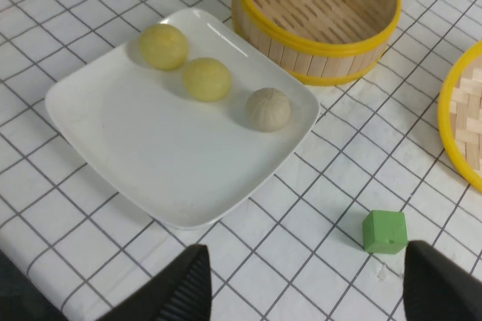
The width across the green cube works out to 4.4 cm.
